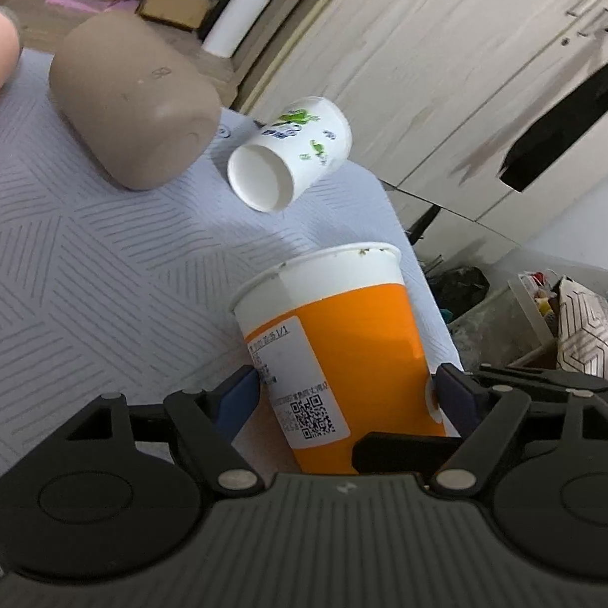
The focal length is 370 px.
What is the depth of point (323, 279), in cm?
13.4
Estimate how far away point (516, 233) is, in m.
1.22
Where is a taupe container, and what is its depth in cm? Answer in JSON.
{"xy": [135, 100], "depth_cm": 14.1}
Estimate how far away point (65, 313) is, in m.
0.13
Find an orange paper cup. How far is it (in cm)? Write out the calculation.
Pixel: (327, 320)
Endpoints: (305, 255), (376, 430)
Size in the image = √((376 − 305)² + (430 − 255)²) = 189 px
True size ≈ 6.9 cm
Depth = focal length × true size ÷ size in the image = 370 × 6.9 ÷ 189 = 13.5 cm
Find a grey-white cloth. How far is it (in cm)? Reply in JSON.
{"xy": [80, 286], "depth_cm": 14.2}
